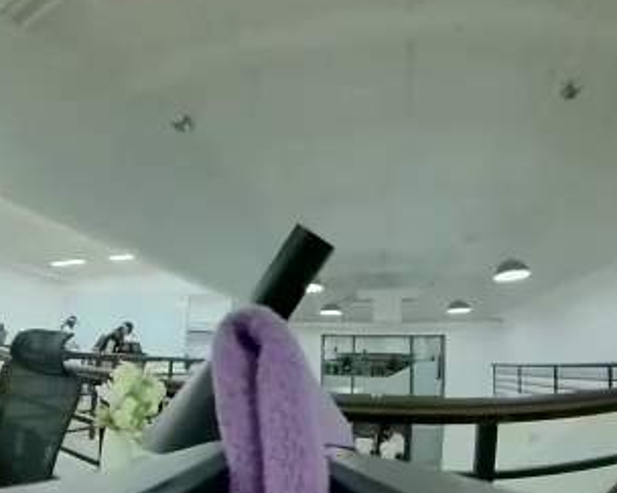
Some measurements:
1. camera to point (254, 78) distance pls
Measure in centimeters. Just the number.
267.6
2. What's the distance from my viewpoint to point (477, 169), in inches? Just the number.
140.3
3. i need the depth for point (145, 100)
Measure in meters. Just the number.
2.757
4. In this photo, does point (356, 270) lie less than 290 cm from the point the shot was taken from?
No.
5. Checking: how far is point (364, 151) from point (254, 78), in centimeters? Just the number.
145.4
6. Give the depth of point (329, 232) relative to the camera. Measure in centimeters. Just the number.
489.8
